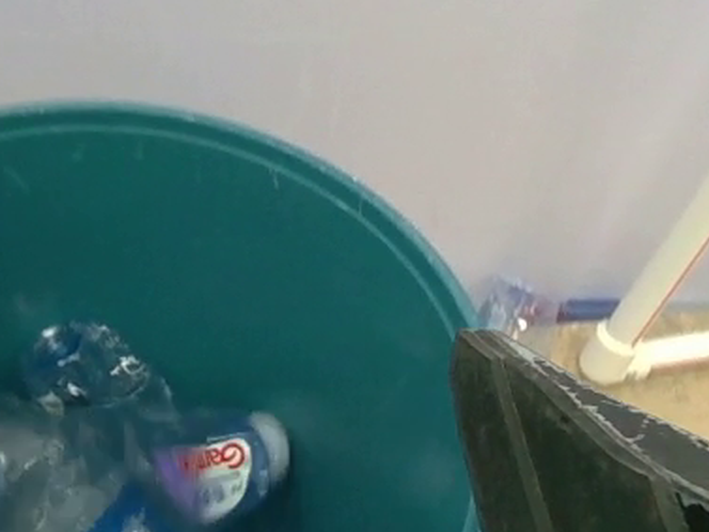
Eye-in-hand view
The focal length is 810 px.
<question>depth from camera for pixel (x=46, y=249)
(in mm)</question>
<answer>343 millimetres</answer>
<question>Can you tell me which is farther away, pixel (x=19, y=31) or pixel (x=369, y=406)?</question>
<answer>pixel (x=19, y=31)</answer>
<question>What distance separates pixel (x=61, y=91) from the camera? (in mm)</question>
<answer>435 millimetres</answer>
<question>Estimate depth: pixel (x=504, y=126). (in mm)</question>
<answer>560 millimetres</answer>
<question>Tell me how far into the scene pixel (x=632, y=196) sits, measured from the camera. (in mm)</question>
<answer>654 millimetres</answer>
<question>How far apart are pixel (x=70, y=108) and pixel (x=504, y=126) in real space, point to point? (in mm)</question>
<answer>327 millimetres</answer>
